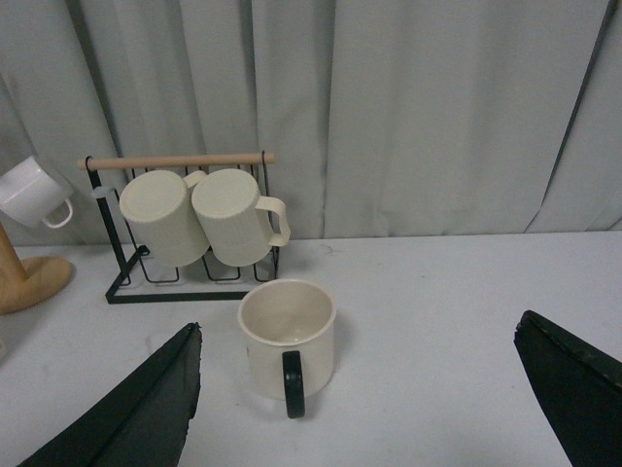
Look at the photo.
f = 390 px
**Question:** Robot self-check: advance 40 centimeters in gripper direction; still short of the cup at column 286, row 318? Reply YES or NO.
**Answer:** NO

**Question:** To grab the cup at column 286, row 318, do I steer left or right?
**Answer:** left

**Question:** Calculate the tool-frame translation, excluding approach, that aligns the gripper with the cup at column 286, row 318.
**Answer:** 3.7 centimeters to the left, 22.6 centimeters down

